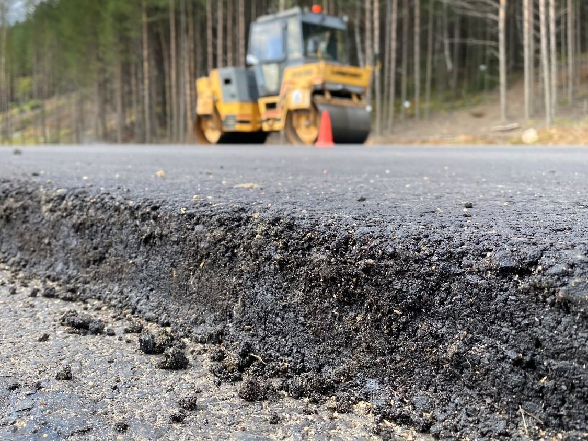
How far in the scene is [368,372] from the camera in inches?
40.9

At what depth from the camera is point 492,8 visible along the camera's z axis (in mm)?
25439

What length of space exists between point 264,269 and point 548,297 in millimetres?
654

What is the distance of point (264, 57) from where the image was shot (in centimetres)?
1145

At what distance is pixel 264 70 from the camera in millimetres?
11566

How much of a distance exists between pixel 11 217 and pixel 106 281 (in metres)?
0.80

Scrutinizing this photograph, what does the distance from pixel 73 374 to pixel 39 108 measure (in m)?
50.6

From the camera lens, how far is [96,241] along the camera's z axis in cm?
172

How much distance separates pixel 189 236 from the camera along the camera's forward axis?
1463 mm

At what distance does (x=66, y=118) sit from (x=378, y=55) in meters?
37.1

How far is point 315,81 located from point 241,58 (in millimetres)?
10771

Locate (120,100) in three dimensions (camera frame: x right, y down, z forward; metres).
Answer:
(-8.79, -6.12, 25.34)

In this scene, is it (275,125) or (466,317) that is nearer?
(466,317)

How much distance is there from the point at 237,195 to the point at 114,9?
25.2 m

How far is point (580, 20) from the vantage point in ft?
105

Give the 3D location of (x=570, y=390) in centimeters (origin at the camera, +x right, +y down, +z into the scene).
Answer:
(43, 27, 80)

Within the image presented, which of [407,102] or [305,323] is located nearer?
[305,323]

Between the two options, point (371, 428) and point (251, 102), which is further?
point (251, 102)

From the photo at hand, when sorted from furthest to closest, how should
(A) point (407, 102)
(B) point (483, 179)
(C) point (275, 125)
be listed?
(A) point (407, 102) → (C) point (275, 125) → (B) point (483, 179)

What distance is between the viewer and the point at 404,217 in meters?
1.31

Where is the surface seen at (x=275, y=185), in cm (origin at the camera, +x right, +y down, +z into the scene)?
(-8, -15, 215)

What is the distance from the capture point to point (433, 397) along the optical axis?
0.94 metres

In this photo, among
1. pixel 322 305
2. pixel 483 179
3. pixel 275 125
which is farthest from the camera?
pixel 275 125
